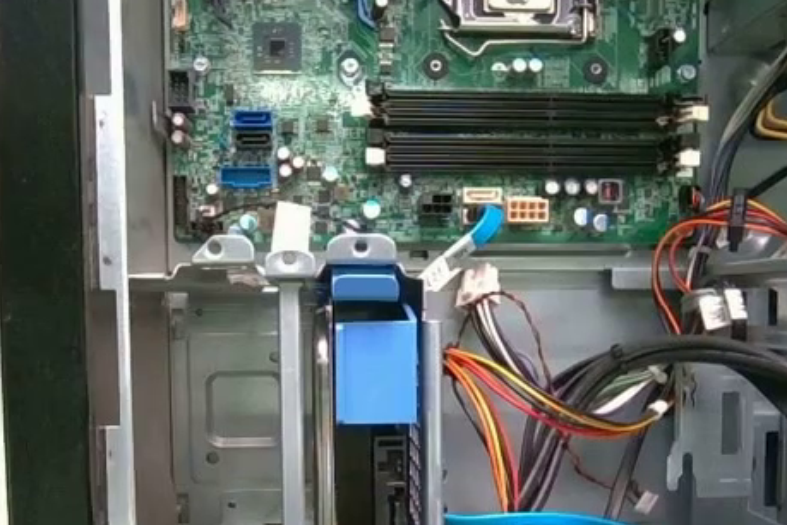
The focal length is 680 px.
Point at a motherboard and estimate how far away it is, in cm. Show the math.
Position in the image: (395, 76)
Edges: (168, 84), (696, 84)
Span in the image = 696 - 168 = 528 px
Real span: about 24.8 cm
Distance from the camera = focal length * real span / span in the image = 680 * 24.8 / 528 = 31.9 cm
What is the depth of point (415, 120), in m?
0.309
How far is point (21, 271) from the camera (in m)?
0.153
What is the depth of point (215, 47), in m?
0.308
